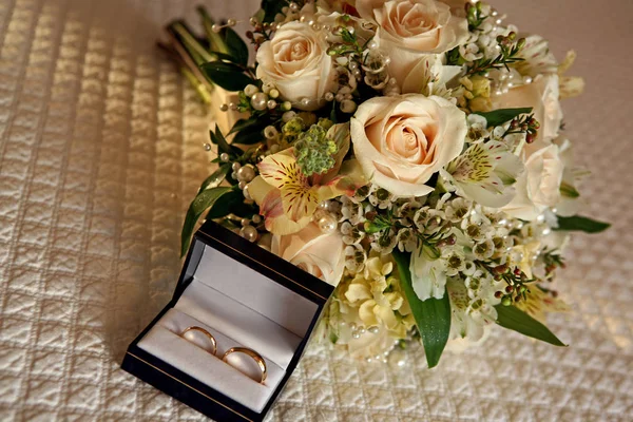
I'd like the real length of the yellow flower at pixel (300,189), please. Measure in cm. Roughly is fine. 6 centimeters
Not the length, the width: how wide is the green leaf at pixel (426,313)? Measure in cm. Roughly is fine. 2 centimeters
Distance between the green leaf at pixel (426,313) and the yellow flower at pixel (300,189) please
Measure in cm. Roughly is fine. 10 centimeters
